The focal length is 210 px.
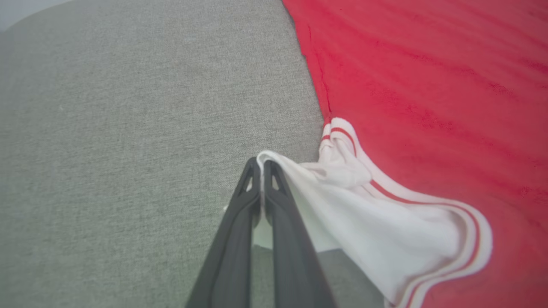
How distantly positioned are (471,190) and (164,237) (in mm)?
194

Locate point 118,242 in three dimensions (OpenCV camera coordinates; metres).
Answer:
(-0.093, 0.058, 0.123)

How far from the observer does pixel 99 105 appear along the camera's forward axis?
0.553ft

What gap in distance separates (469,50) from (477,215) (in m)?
0.161

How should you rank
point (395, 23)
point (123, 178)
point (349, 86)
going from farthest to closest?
point (395, 23)
point (349, 86)
point (123, 178)

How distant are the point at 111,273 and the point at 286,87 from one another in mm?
169

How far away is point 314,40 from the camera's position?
0.194 m

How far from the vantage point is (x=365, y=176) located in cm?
13.3

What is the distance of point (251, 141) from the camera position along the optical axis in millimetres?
148

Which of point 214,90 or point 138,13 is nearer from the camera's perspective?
point 214,90

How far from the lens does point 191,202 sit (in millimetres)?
132

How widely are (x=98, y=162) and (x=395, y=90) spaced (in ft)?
0.755

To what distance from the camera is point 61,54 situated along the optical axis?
0.686 ft

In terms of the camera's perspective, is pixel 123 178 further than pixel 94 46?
No

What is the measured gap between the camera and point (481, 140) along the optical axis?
0.143 meters

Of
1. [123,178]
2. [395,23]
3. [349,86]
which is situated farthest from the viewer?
[395,23]

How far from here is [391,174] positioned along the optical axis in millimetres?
137

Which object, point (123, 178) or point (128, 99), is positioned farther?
point (128, 99)

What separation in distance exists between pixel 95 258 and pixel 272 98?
0.510ft

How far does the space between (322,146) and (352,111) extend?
40 mm

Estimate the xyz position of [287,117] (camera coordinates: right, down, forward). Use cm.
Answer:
(1.1, -2.2, 15.6)

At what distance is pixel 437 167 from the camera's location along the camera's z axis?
136 millimetres

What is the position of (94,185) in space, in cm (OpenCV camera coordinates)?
(-12.0, 2.6, 13.8)
